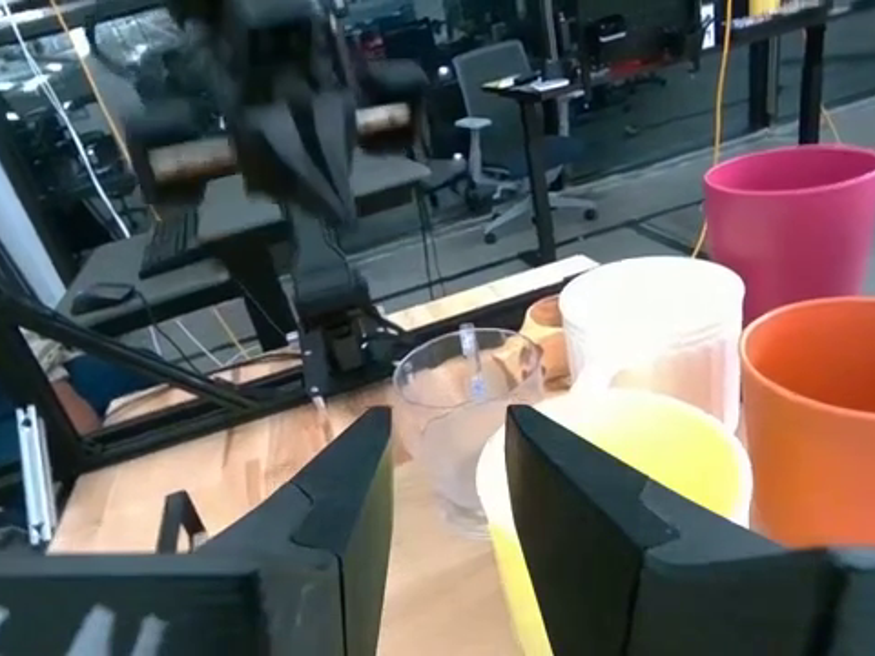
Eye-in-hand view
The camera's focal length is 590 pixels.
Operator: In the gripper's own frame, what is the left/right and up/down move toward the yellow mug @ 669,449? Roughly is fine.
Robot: Right 9 cm; down 6 cm.
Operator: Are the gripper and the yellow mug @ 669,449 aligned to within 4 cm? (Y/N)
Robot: N.
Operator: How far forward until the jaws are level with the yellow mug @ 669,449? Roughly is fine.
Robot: About 9 cm.
